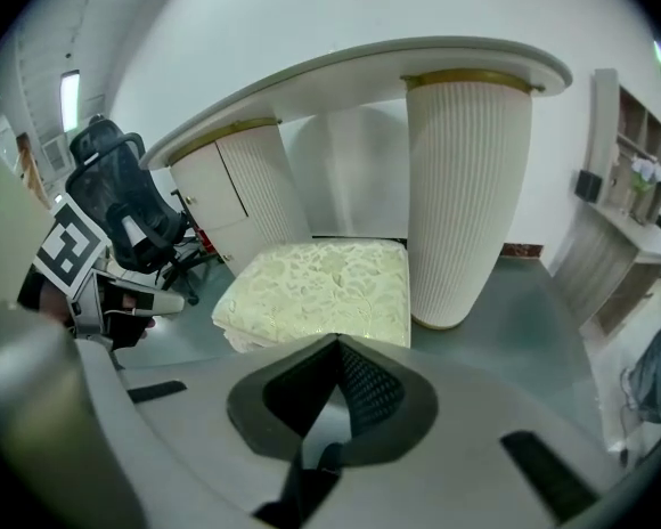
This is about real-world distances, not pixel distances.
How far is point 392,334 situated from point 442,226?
199 mm

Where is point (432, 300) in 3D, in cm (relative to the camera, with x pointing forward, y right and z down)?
(39.2, 25.6, 9.4)

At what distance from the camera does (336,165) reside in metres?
0.574

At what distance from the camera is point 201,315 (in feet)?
2.839

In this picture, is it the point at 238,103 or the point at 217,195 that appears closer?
the point at 238,103

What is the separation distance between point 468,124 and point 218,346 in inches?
42.39

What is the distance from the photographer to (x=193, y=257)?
126.2 centimetres

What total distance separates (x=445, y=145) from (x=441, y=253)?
0.635ft

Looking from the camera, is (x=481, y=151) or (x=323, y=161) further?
(x=323, y=161)

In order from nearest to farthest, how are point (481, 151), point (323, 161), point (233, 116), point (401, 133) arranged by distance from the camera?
point (481, 151), point (233, 116), point (401, 133), point (323, 161)

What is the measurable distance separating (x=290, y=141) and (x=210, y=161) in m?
0.369

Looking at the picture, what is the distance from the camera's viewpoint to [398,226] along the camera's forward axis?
0.690 meters

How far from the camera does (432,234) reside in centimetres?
28.9

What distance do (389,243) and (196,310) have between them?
3.744 ft

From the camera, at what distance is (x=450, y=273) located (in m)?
0.305

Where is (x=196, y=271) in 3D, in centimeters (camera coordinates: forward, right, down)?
(116.1, -104.6, 7.2)

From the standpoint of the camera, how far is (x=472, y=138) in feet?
0.460

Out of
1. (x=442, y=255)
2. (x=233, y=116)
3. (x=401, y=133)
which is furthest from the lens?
(x=401, y=133)

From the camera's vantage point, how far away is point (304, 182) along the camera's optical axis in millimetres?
658

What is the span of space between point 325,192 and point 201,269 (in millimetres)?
1155

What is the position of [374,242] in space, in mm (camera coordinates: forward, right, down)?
(347, 91, -46)

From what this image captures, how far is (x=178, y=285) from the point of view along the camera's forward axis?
109.6 centimetres

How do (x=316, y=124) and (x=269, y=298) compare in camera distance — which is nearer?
(x=269, y=298)
